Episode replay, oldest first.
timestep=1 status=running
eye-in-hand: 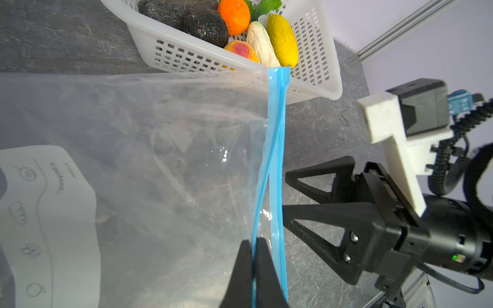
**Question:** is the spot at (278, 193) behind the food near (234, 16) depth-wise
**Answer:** Nope.

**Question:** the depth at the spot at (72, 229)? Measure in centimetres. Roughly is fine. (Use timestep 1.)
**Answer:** 17

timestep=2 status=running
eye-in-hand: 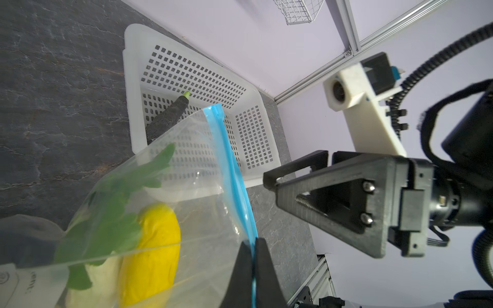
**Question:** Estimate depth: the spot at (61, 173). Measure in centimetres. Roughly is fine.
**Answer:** 23

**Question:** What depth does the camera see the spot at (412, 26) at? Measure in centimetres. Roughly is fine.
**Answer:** 63

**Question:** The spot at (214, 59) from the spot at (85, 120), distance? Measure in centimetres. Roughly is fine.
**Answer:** 46

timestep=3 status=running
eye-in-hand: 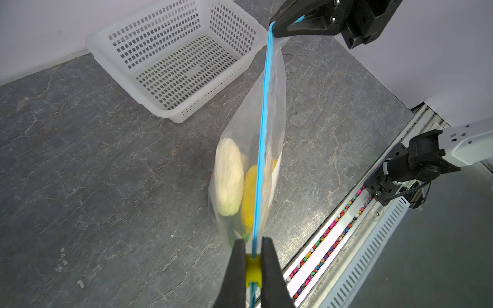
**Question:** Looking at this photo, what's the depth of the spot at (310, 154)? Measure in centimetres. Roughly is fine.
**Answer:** 47

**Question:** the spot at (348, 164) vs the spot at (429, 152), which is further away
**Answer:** spot at (348, 164)

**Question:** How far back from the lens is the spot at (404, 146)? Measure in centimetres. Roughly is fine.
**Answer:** 52

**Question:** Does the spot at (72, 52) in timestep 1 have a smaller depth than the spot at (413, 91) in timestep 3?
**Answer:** Yep.

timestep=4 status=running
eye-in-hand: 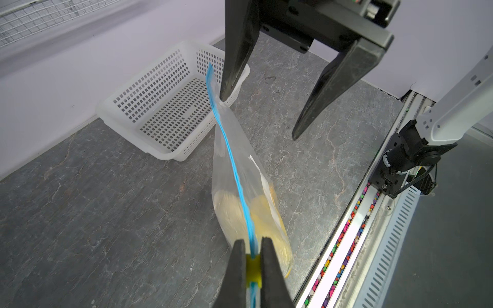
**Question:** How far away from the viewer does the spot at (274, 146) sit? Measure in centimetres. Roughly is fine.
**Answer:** 51

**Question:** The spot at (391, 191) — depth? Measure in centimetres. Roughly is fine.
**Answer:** 44

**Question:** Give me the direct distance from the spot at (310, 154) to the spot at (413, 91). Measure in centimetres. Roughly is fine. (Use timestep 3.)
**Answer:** 47

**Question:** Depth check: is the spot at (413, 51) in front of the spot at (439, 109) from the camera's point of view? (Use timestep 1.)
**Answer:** Nope.

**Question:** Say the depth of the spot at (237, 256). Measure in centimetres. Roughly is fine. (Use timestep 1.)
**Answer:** 8

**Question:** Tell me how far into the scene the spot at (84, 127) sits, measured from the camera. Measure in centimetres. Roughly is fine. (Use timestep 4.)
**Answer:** 53

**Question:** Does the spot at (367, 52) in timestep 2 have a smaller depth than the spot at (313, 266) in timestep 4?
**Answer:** Nope.

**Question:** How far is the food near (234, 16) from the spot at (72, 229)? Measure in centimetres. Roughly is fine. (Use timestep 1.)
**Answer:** 36

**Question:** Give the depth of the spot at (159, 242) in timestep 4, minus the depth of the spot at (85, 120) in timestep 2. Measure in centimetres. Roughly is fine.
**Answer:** 13

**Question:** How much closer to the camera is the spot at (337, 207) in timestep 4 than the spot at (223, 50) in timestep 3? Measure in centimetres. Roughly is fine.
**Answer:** 11

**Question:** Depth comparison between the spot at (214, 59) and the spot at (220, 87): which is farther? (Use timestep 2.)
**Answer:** spot at (214, 59)

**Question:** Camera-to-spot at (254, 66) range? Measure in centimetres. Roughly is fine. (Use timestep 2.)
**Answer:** 70

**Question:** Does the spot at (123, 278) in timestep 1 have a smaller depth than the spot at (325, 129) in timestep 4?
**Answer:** Yep.

